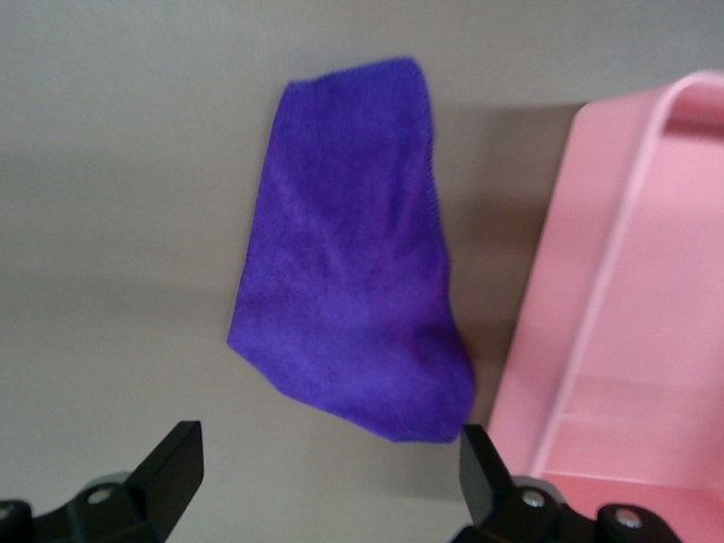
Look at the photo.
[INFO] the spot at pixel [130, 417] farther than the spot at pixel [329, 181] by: 7 centimetres
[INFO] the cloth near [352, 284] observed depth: 32 centimetres
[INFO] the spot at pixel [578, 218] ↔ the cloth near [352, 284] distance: 15 centimetres
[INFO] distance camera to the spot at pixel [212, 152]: 29 centimetres
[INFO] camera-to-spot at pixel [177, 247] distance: 31 centimetres
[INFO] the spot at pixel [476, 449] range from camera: 13 centimetres
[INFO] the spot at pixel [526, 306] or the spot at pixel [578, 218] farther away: the spot at pixel [526, 306]
